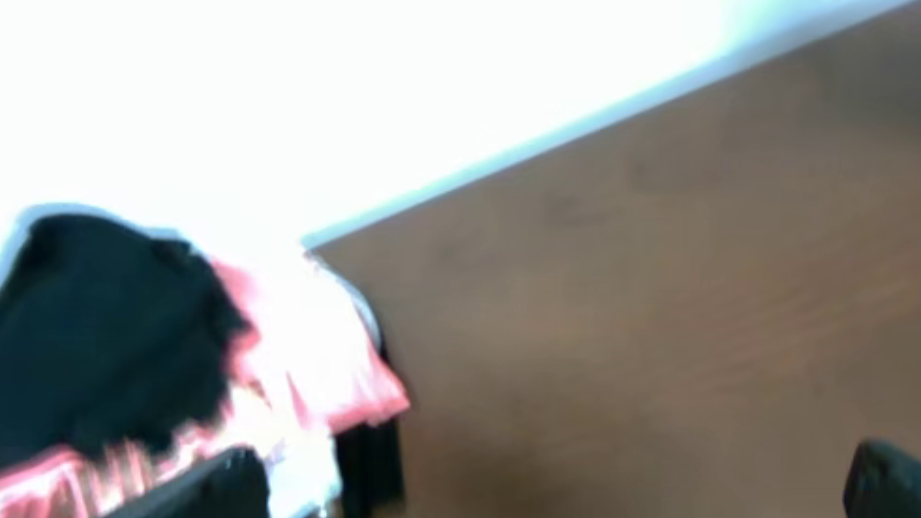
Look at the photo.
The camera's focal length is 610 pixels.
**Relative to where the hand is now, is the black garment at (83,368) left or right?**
Hmm, left.

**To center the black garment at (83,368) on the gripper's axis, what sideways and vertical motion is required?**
The gripper should go 23.6 centimeters left and 11.4 centimeters down.

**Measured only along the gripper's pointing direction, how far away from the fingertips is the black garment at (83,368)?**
18.0 centimeters more.

